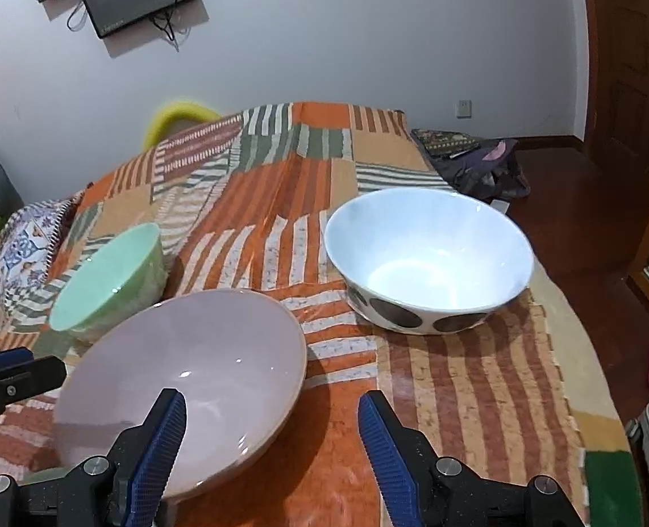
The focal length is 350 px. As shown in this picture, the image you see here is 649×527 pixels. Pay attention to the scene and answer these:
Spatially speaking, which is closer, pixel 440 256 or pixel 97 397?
pixel 97 397

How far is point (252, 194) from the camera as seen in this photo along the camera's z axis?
0.446m

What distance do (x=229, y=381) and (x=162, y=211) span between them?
1.277ft

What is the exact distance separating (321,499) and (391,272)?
176 mm

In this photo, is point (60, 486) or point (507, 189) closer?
point (60, 486)

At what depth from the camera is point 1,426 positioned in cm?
22.2

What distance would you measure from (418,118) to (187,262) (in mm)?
1477

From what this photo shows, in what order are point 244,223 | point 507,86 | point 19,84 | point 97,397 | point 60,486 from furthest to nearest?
point 507,86 > point 19,84 > point 244,223 > point 97,397 > point 60,486

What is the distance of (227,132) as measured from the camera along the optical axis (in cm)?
65.4

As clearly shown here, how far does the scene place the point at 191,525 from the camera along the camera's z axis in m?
0.140

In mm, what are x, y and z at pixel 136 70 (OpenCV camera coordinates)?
(-699, -809, 1102)

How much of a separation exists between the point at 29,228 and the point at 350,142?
0.730 metres

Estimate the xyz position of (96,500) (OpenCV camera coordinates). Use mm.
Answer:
(-46, 49, 49)

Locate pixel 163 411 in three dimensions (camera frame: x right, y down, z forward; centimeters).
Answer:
(-4.5, 4.1, 8.5)

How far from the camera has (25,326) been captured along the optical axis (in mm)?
349

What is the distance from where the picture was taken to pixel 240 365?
212mm

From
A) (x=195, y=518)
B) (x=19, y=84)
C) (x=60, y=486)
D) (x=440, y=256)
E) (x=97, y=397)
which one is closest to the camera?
(x=60, y=486)

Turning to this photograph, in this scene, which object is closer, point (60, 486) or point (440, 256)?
point (60, 486)

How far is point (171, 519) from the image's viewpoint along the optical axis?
5.61 inches

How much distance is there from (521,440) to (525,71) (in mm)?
1922

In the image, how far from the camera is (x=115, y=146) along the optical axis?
1272 millimetres

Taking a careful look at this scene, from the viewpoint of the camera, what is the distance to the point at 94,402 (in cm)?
17.5

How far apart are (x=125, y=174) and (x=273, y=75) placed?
2.799 ft
